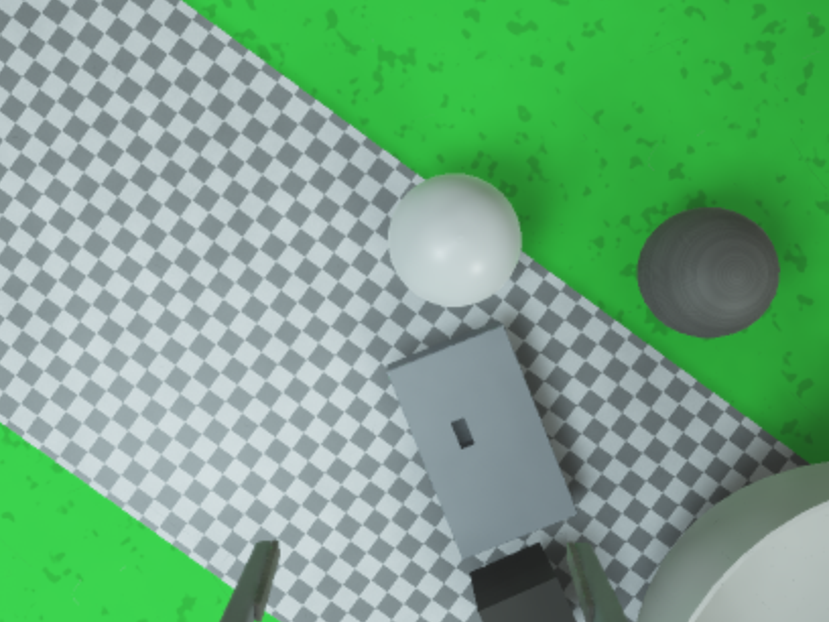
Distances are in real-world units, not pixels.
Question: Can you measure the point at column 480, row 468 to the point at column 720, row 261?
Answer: About 134 mm.

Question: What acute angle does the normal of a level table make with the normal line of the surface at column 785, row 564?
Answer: About 0 deg.

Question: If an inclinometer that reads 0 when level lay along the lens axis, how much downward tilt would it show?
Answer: About 85 deg.

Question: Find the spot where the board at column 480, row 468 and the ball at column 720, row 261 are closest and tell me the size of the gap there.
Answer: About 61 mm.

